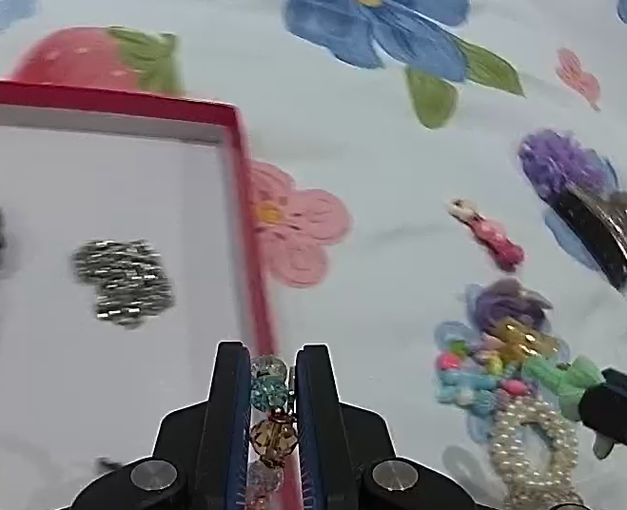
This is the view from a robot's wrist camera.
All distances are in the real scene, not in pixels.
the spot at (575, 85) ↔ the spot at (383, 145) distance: 36.5 cm
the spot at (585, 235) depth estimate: 43.5 cm
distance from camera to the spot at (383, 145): 38.5 cm
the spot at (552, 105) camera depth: 55.5 cm
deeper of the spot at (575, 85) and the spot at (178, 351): The spot at (575, 85)
